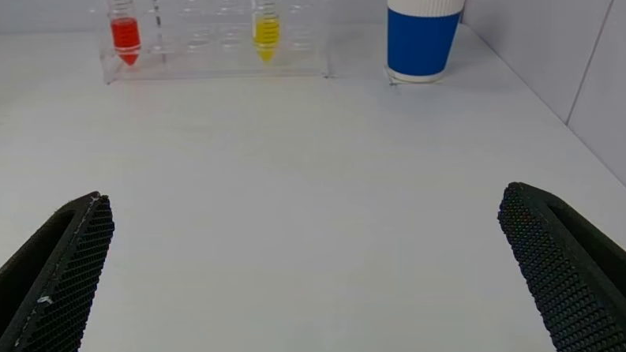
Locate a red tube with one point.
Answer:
[124,28]

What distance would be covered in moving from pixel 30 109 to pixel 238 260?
0.307 metres

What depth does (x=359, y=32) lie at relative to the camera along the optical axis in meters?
0.671

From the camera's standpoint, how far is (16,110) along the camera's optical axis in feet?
1.575

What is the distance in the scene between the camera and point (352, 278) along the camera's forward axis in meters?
0.302

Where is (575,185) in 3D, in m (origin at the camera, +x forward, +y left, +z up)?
(0.390, -0.188, -0.008)

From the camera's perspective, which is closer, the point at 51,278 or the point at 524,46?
the point at 51,278

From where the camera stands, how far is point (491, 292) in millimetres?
296

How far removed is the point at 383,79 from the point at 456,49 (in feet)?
0.419

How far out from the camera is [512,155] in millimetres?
425

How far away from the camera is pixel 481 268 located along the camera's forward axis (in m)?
0.312

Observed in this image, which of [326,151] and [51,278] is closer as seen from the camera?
[51,278]

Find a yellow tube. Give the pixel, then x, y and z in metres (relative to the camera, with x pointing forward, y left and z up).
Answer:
(268, 24), at (0.532, 0.047, 0.151)

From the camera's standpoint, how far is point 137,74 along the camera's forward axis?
0.544 metres

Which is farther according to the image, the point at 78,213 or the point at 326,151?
the point at 326,151

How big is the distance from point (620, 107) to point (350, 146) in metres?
0.197

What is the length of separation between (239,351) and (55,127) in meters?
0.308

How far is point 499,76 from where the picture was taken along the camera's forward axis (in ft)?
1.826

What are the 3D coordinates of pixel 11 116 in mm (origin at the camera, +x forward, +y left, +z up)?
(467, 285, 57)
